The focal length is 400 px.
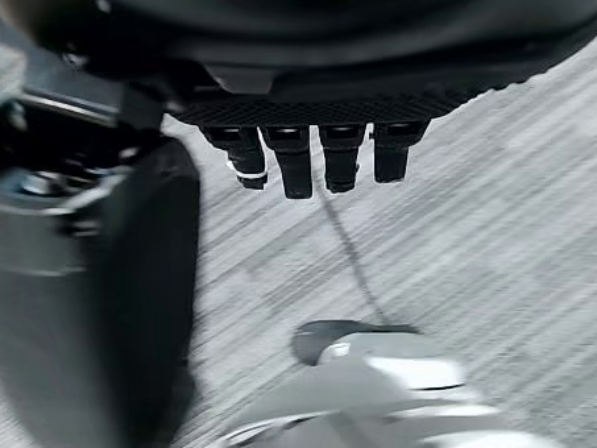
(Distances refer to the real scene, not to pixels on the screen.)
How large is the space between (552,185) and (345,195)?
291 mm

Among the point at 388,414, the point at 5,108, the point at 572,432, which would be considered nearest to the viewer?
the point at 5,108

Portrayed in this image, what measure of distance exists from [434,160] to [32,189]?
591mm

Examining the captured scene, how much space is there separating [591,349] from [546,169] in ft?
0.825

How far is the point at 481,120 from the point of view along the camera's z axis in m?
0.595

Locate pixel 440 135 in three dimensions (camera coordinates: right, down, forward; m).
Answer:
(0.213, -0.133, 0.598)

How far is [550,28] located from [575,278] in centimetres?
61.1

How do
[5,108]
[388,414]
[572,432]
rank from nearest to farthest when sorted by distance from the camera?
[5,108] < [388,414] < [572,432]

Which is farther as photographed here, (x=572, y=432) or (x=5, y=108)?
(x=572, y=432)

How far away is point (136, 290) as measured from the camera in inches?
2.99

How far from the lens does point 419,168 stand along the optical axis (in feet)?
1.947

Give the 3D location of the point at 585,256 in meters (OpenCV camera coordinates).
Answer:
(0.394, 0.044, 0.552)

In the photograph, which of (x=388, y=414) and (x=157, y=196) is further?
(x=388, y=414)

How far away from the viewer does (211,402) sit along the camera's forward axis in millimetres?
587

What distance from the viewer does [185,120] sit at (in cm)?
7.4

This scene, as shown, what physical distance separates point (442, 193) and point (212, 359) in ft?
1.374

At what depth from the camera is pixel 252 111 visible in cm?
7.3

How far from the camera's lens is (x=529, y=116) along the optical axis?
58.7 centimetres

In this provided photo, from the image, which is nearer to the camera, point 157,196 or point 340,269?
point 157,196

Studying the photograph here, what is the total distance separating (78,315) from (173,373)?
3.7 centimetres

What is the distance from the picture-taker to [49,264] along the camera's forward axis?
62mm

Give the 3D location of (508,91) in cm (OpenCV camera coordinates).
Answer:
(31.2, -19.7, 59.6)

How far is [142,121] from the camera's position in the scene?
6.5 centimetres
